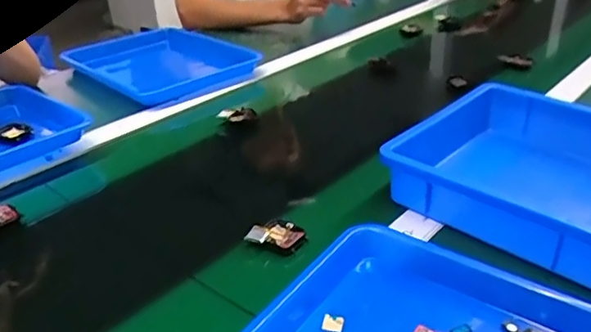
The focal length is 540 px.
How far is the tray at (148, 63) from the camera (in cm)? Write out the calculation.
Edges: (61, 54), (261, 59)
Actual span ≈ 36.3 cm
Span in pixels = √((261 − 61)² + (59 − 54)²) = 200 px
Depth = focal length × actual span / span in pixels = 540 × 36.3 / 200 = 98.0 cm
